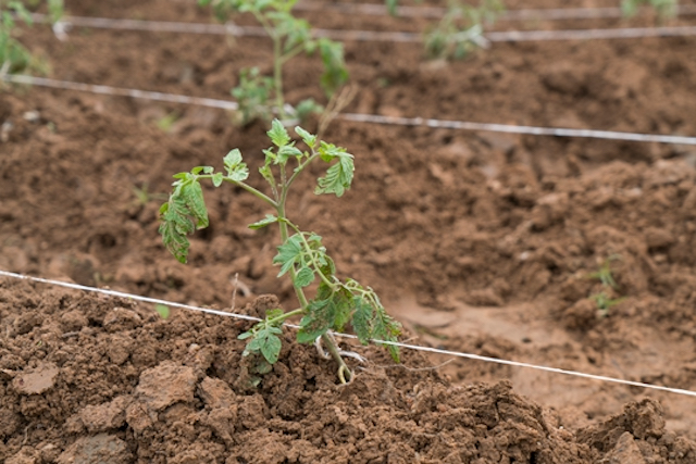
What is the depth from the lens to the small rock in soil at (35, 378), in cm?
234.2
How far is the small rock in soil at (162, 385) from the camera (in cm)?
231.4
